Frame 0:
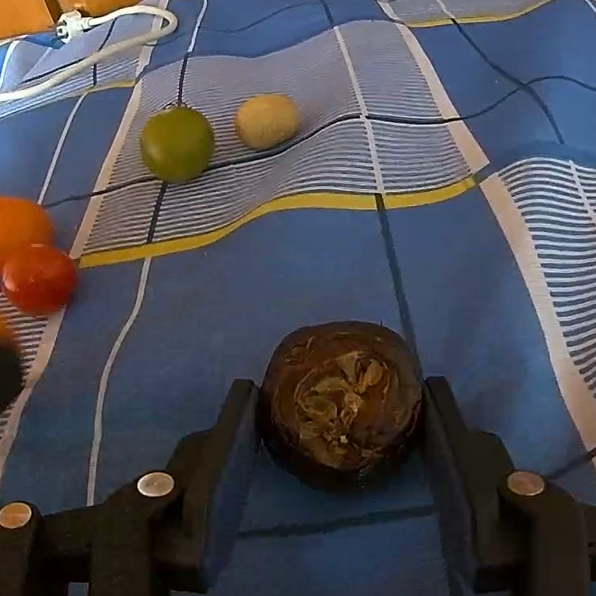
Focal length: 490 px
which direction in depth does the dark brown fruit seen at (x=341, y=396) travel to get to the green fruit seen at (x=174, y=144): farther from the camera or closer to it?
farther
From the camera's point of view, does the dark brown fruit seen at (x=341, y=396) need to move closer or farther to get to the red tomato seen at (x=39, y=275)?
farther
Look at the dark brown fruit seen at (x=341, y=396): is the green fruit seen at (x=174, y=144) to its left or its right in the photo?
left
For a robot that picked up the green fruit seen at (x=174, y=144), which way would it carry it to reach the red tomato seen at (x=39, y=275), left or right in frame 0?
left
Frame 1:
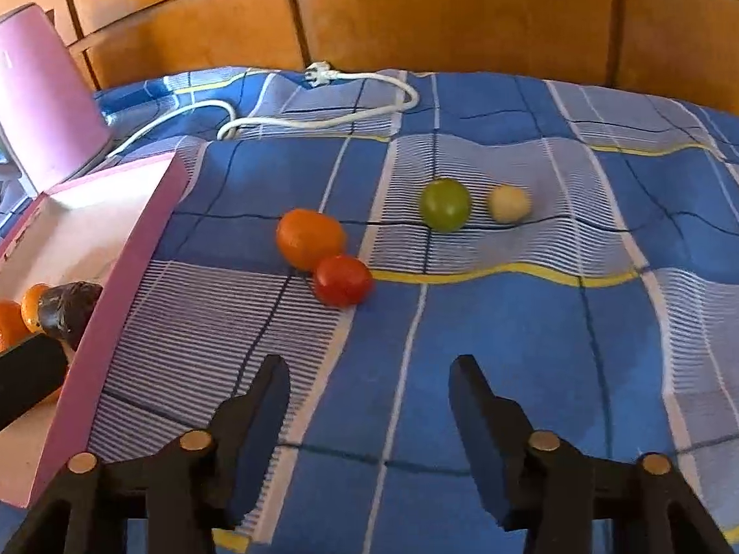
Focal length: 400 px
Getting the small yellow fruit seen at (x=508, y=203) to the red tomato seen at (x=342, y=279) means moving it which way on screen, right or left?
left
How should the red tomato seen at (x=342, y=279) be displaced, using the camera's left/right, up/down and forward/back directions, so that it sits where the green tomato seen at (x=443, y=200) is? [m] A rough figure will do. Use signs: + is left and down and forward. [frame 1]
(-0.06, -0.04, +0.03)
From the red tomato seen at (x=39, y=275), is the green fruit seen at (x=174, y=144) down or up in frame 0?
up
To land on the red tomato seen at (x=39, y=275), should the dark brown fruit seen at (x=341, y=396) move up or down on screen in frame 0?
up
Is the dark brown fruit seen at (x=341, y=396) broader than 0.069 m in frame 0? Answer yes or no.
No
